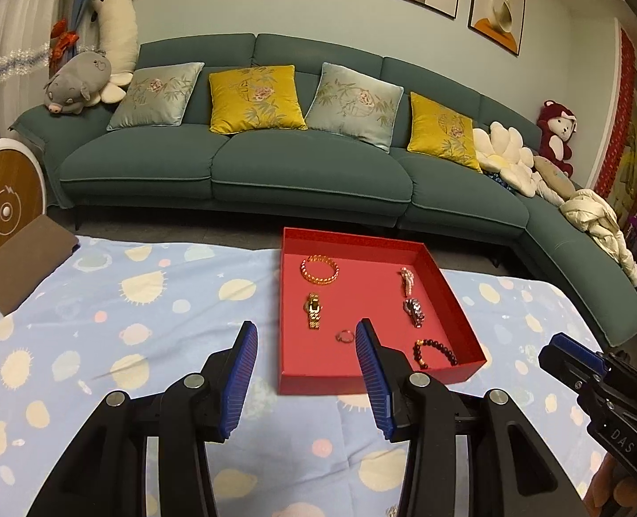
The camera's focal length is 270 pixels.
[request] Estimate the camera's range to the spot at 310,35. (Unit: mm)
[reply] 1161
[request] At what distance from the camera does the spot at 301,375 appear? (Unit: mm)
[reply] 223
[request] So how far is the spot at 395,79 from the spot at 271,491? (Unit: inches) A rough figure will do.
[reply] 65
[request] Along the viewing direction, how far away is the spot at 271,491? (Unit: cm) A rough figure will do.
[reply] 17
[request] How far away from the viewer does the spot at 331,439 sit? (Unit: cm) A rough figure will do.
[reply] 22
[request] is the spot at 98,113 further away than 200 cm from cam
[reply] No
